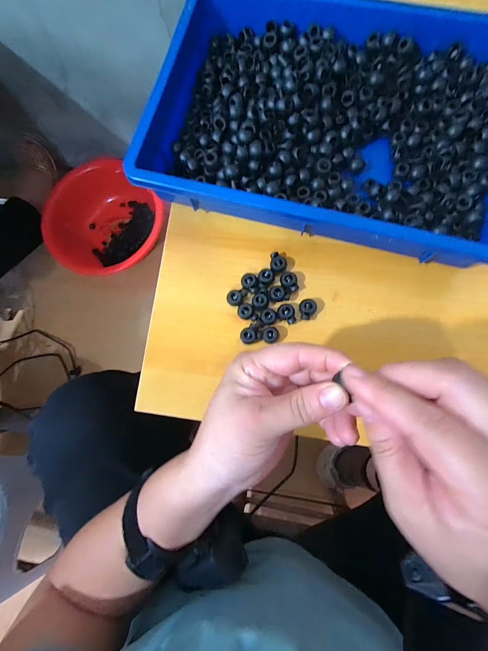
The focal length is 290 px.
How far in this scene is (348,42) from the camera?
1.037 feet

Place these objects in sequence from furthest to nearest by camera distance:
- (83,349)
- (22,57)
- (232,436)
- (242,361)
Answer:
(83,349) > (22,57) > (242,361) > (232,436)

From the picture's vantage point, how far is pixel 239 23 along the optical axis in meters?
0.330

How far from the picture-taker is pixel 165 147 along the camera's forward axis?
1.059ft

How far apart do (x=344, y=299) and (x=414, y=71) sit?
9.93 inches

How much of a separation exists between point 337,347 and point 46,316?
0.927 metres

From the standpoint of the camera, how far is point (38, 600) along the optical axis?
0.242 metres

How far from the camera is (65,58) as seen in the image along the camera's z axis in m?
0.539

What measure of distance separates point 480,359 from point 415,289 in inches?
3.63

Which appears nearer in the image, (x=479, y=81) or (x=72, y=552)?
(x=72, y=552)

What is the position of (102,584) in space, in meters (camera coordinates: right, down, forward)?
(-0.110, 0.201, 0.225)

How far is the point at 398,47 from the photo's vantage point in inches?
11.94

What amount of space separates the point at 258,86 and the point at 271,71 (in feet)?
0.107

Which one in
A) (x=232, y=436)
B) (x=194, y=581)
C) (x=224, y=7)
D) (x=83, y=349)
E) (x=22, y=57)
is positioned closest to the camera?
(x=232, y=436)

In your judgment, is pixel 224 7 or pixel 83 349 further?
pixel 83 349

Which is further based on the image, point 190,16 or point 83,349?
point 83,349

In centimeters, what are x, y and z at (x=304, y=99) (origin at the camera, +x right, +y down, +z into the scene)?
(6.4, -23.7, 30.4)

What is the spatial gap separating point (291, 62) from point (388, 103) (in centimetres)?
11.3

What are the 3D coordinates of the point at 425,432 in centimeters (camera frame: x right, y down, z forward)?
(7.4, 4.4, 11.8)

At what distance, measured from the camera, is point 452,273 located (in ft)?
0.982

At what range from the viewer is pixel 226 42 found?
0.333 metres

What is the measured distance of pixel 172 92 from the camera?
1.031 feet

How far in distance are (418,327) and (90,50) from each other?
700mm
